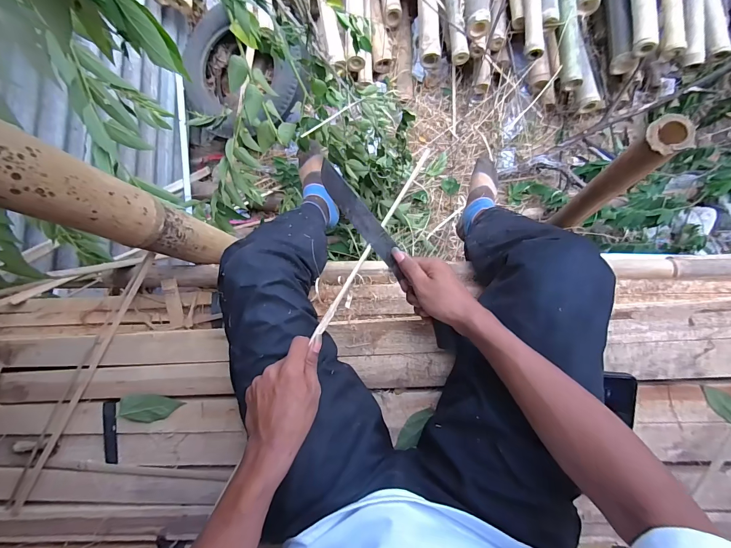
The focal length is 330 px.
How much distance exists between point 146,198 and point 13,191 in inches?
6.18

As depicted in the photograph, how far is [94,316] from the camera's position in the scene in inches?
26.37

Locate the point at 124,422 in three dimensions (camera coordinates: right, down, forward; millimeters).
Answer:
(-397, 245, 550)

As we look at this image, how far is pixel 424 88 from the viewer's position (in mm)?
1342

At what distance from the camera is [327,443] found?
0.410 metres

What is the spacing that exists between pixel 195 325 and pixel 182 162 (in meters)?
1.017

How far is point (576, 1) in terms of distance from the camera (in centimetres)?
113.1

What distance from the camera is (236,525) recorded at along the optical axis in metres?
0.319

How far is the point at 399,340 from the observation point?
0.495 meters

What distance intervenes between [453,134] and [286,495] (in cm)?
129.4

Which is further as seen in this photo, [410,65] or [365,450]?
[410,65]

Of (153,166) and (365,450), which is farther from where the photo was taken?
(153,166)

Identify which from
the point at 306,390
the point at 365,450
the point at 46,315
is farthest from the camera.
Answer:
the point at 46,315

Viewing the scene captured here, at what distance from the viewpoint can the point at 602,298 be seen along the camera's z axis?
1.324 feet

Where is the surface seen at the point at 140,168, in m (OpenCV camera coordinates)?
(-0.827, -0.389, 1.227)

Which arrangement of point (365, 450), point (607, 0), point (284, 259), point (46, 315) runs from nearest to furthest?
1. point (365, 450)
2. point (284, 259)
3. point (46, 315)
4. point (607, 0)

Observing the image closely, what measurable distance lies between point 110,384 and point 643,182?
1.633 meters

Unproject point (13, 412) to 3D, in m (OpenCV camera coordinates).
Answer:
(-0.598, 0.235, 0.567)

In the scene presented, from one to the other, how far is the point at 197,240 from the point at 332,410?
0.372m

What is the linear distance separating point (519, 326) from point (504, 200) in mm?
976

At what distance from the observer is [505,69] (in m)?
1.240

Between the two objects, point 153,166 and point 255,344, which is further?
point 153,166

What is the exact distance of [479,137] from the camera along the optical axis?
1275 millimetres
